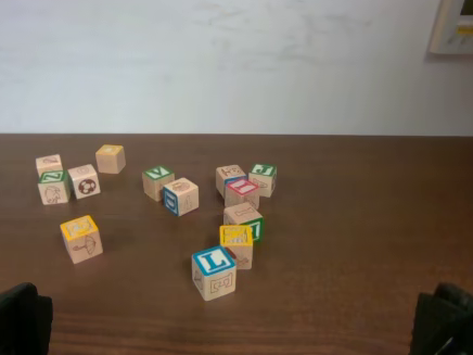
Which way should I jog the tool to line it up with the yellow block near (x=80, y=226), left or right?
left
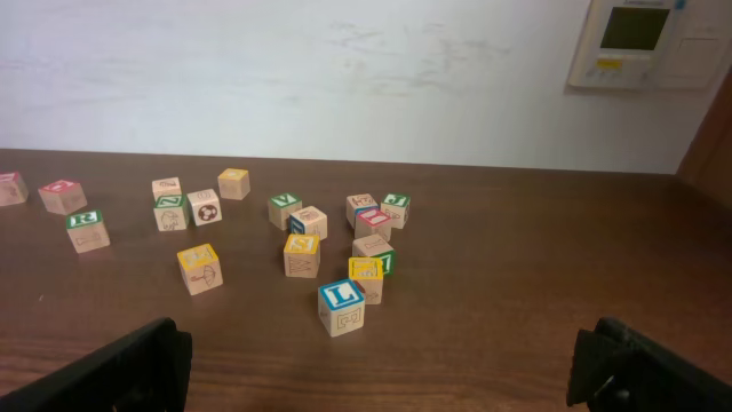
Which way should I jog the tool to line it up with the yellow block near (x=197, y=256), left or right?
left
